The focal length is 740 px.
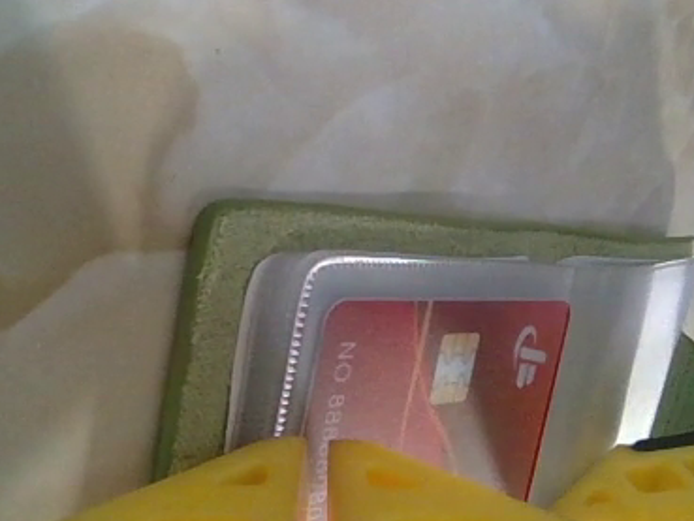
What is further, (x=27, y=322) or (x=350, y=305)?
(x=350, y=305)

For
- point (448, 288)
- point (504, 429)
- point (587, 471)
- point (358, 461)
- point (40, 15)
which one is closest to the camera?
point (40, 15)

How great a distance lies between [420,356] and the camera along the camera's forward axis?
0.364 ft

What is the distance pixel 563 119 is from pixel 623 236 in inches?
1.81

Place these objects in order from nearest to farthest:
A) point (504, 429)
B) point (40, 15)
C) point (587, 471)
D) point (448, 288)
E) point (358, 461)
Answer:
point (40, 15) → point (358, 461) → point (448, 288) → point (504, 429) → point (587, 471)

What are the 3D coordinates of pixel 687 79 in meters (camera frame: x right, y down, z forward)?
(0.082, -0.043, 0.178)

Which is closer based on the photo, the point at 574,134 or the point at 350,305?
the point at 350,305

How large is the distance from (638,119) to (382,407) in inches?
3.80

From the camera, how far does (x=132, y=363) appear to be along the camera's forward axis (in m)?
0.082

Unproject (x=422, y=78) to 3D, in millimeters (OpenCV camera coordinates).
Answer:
(11, -26, 106)

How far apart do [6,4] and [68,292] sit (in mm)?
28

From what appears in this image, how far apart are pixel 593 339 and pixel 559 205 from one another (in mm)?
28

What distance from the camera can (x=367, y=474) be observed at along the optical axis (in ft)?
0.270

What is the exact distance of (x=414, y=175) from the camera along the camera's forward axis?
0.362 ft

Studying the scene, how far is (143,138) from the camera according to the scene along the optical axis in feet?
0.247

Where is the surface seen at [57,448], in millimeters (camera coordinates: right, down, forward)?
(-31, 20, 78)

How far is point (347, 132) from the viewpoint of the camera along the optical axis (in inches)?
3.84

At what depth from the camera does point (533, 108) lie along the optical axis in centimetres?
13.0

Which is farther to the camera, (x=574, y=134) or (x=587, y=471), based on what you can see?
(x=587, y=471)

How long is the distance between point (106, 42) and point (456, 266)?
0.202ft

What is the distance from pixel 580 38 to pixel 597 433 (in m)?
0.085

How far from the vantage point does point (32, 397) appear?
7.5 cm

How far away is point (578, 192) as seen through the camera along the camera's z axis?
15.1 centimetres
